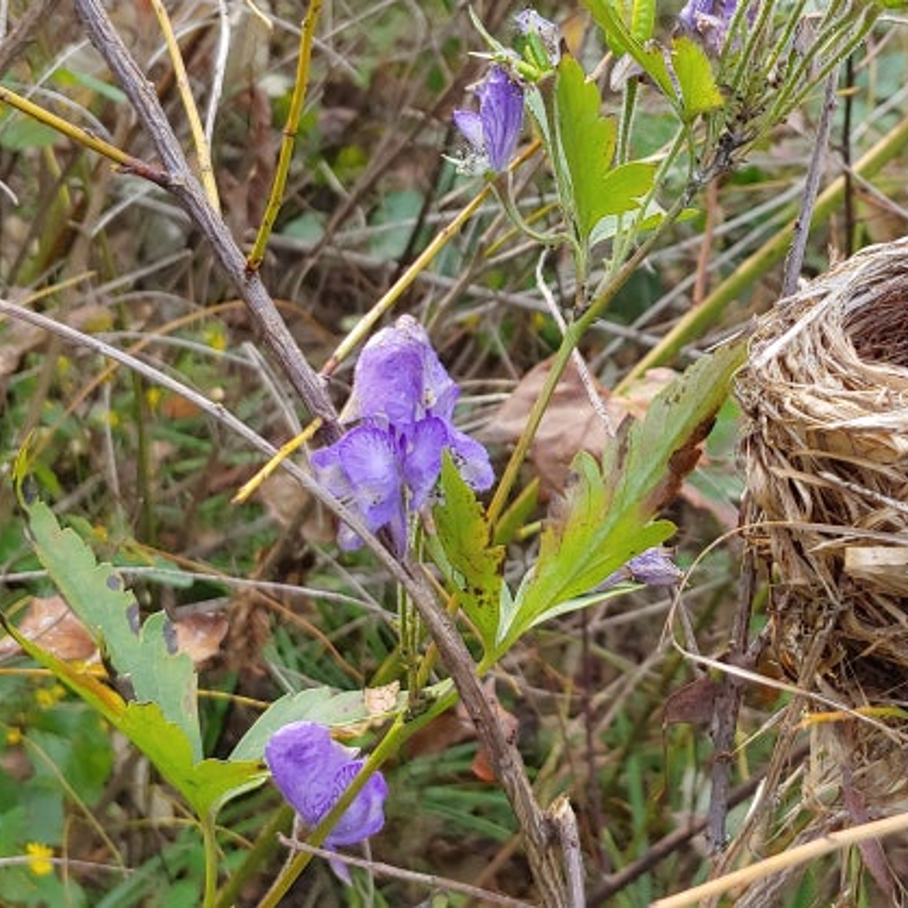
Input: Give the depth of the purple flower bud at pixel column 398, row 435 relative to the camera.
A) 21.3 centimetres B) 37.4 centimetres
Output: B
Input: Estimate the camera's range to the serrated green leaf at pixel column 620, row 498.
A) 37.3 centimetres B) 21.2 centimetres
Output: A
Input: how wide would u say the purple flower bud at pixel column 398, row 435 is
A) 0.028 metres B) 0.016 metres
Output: A
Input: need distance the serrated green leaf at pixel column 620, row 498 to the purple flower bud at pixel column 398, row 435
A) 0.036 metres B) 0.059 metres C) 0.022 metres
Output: A
